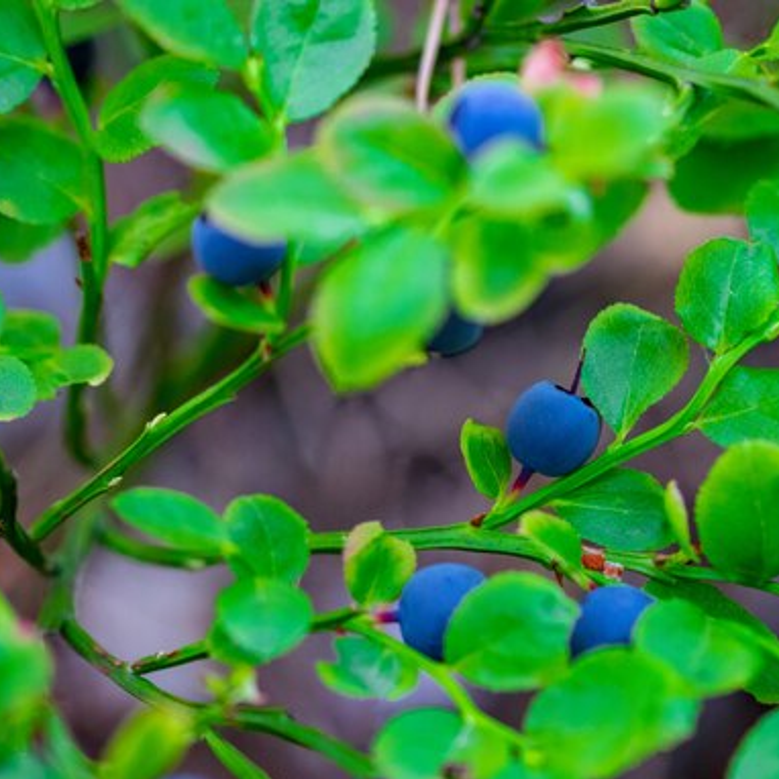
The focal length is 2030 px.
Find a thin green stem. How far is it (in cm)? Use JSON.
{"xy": [168, 429], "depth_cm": 16.1}
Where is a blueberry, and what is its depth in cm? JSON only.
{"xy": [433, 604], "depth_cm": 14.8}
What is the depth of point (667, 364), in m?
0.164
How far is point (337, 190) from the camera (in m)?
0.125
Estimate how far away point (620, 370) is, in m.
0.165
